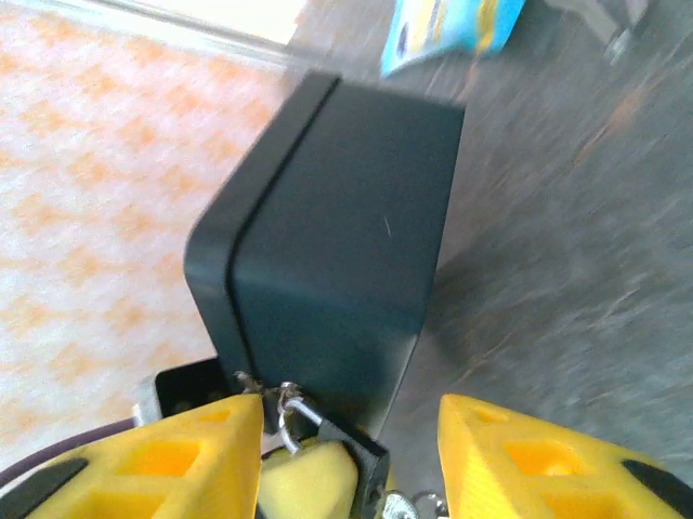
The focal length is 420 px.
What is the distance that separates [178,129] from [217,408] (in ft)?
2.298

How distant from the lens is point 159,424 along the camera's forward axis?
76 millimetres

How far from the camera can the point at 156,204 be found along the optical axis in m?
0.663

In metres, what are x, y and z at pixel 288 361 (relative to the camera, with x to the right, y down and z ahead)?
(-0.023, 0.040, 0.158)

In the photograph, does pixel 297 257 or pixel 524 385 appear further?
pixel 524 385

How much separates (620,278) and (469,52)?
0.174 m

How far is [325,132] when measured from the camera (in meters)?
0.164

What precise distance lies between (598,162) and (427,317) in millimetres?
150

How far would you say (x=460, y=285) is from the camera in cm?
26.7

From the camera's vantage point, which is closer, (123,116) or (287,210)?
(287,210)

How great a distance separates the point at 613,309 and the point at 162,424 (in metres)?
0.176

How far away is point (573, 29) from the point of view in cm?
20.2

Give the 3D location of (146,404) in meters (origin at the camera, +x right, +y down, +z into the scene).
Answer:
(-0.097, 0.071, 0.199)

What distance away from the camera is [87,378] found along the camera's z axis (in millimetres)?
598

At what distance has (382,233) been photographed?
0.135 meters

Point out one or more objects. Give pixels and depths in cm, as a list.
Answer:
- box (336, 249): 13.0 cm
- padlock (290, 416): 17.8 cm

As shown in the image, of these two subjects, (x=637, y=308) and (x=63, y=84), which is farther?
(x=63, y=84)

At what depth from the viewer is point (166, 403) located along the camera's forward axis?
19.9 cm
